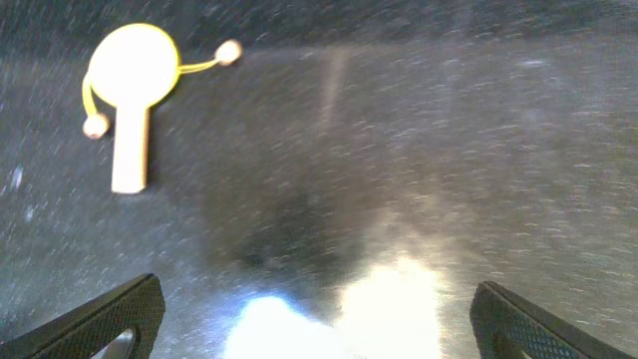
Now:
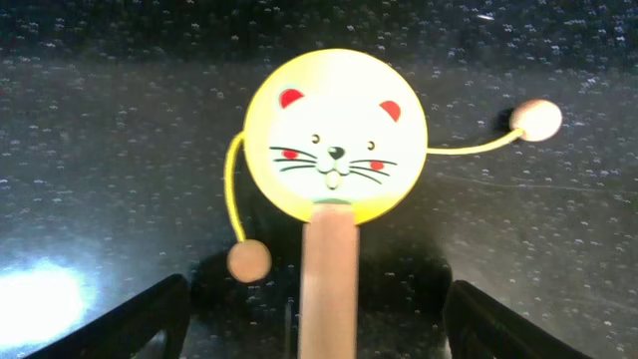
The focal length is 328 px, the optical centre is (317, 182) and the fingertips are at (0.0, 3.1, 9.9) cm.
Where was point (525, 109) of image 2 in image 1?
[222, 44]
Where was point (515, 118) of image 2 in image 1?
[217, 49]
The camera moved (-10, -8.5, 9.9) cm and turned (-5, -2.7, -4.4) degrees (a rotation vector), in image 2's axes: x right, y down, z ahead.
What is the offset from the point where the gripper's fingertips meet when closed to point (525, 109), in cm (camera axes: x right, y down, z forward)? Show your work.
Same point in image 1: (222, 44)
Lens distortion: small
Corrected for the turn = (222, 44) rotated by (5, 2.7, 4.4) degrees = (247, 4)
Parallax in x = 247 − 525 = -278 px
Pixels from centre = 247 − 317 = -70 px
Depth = (focal length × move right − pixels from centre × move ahead) ÷ parallax = (328 × (-10) − (-70) × 9.9) ÷ (-278) = (-3280 − (-693)) ÷ (-278) = -2587 ÷ (-278) = 9.3 cm
Right of the camera = (x − centre x) × depth ÷ focal length = (525 − 317) × 9.3 ÷ 328 = 5.9 cm
Down from the camera = (y − centre y) × depth ÷ focal length = (109 − 182) × 9.3 ÷ 328 = -2.1 cm
Offset = (right, down, depth) − fingertips = (5.9, -2.1, 9.3) − (0.0, 3.1, 9.9) = (5.9, -5.2, -0.6) cm
Between the fingers? no
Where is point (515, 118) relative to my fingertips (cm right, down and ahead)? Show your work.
Same point in image 1: (217, 49)
Lens distortion: small
Corrected for the turn = (217, 49) rotated by (5, 2.7, 4.4) degrees = (242, 9)
Parallax in x = 242 − 515 = -273 px
Pixels from centre = 242 − 317 = -75 px
Depth = (focal length × move right − pixels from centre × move ahead) ÷ parallax = (328 × (-10) − (-75) × 9.9) ÷ (-273) = (-3280 − (-742.5)) ÷ (-273) = -2537.5 ÷ (-273) = 9.3 cm
Right of the camera = (x − centre x) × depth ÷ focal length = (515 − 317) × 9.3 ÷ 328 = 5.6 cm
Down from the camera = (y − centre y) × depth ÷ focal length = (118 − 182) × 9.3 ÷ 328 = -1.8 cm
Offset = (right, down, depth) − fingertips = (5.6, -1.8, 9.3) − (0.0, 3.1, 9.9) = (5.6, -4.9, -0.6) cm
Between the fingers? no
